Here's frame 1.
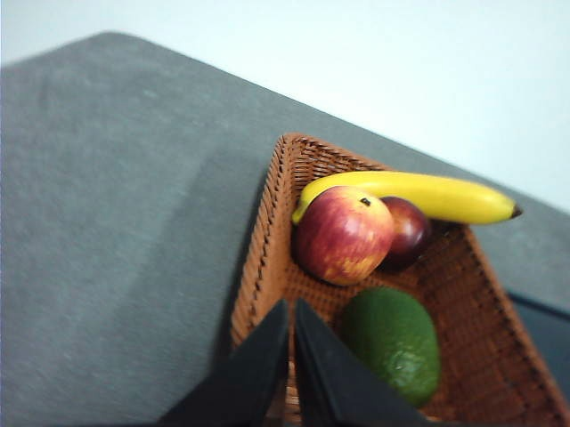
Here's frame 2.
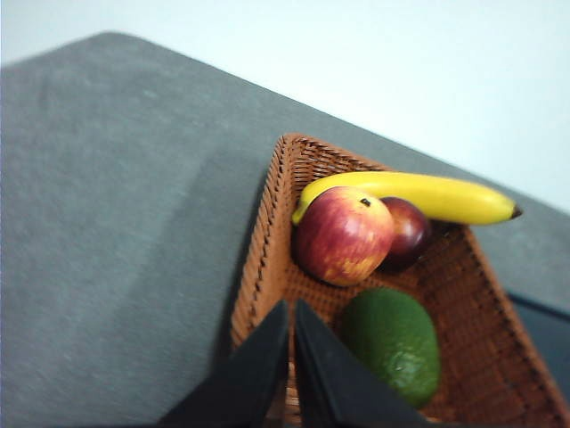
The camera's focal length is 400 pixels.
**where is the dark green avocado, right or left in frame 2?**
right

